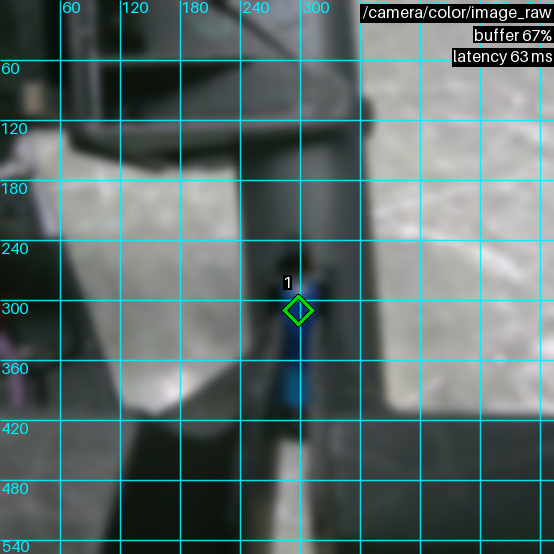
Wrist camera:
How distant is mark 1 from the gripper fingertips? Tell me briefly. The separation between the fingertips and mark 1 measures 0.5 inches.
